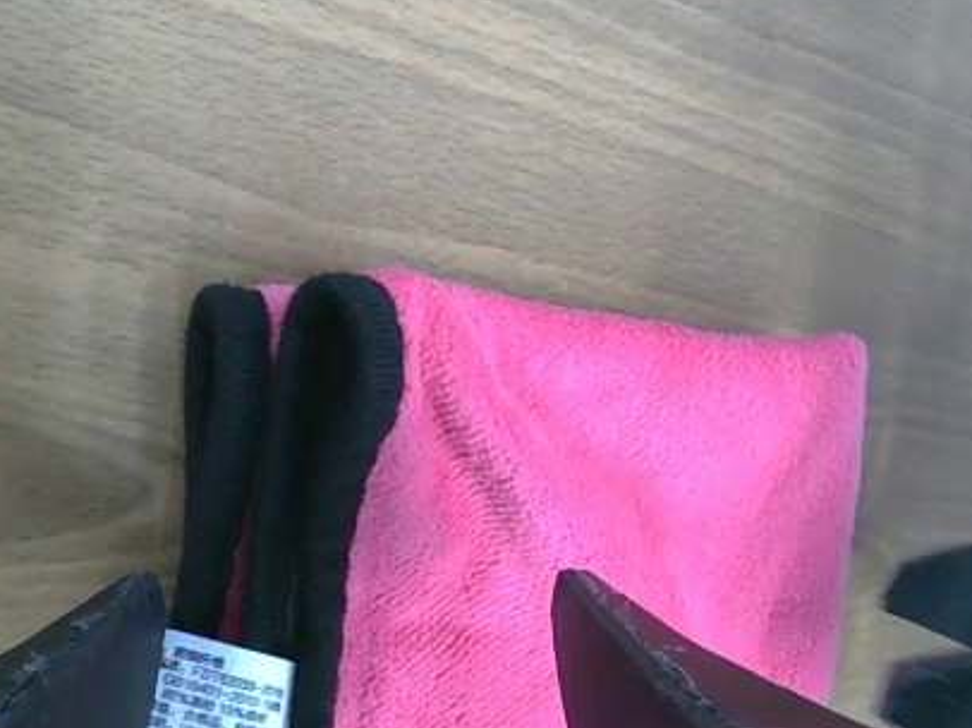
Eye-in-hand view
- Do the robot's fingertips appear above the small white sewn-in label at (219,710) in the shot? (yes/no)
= yes
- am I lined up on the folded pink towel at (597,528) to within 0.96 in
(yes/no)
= no
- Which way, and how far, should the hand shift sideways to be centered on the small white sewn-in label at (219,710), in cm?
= left: 2.2
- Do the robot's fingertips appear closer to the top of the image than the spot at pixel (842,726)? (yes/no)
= yes
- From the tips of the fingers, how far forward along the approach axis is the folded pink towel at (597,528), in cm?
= 3.1
